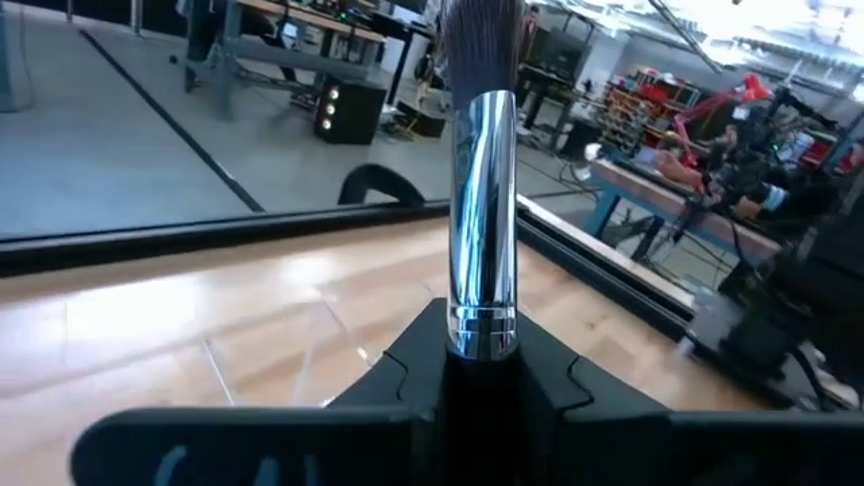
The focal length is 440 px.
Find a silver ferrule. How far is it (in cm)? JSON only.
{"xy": [481, 309], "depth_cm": 7.4}
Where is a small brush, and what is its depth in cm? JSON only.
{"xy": [481, 22], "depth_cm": 7.5}
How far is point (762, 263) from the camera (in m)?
0.450
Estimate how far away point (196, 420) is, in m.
0.034
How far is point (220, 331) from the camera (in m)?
0.281
